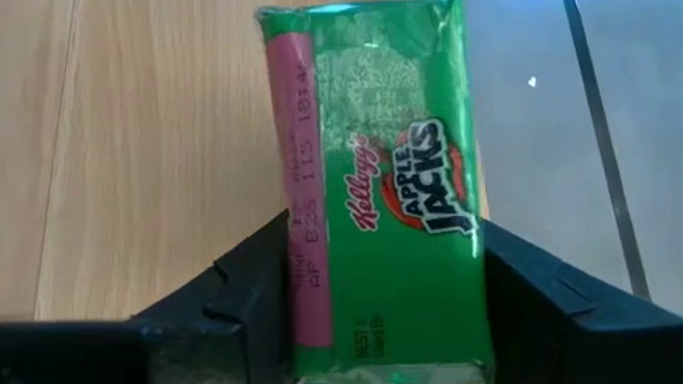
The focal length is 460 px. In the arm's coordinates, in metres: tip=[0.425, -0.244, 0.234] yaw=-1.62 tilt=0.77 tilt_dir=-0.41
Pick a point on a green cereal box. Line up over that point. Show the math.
Green cereal box: at (381, 180)
Going straight down, the gripper lands at: (380, 223)
Error right in the picture ≈ -0.013 m
Error up in the picture ≈ 0.001 m
Picture right, in the arm's axes = (cos(yaw), sin(yaw)) = (cos(-1.62), sin(-1.62)) = (-0.049, -0.999)
Picture up, in the arm's axes = (-sin(yaw), cos(yaw)) = (0.999, -0.049)
Move = error right × picture right + error up × picture up = -0.013 × (-0.049, -0.999) + 0.001 × (0.999, -0.049) = (0.002, 0.013) m
New position = tip + move = (0.425, -0.244) + (0.002, 0.013) = (0.427, -0.231) m
Distance to move = √(0.002² + 0.013²) = 0.013 m
Lined up before the move (within 0.02 m)? 0.013 < 0.02, so yes
